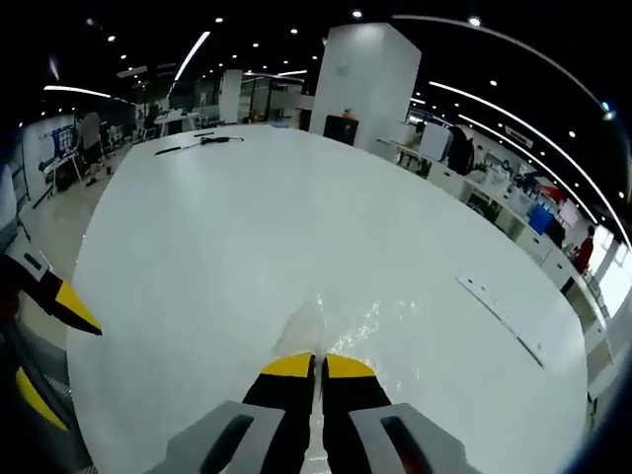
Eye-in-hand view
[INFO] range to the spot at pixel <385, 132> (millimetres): 2020
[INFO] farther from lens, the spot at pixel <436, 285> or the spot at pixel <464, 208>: spot at pixel <464, 208>
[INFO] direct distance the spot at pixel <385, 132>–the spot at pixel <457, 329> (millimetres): 2411
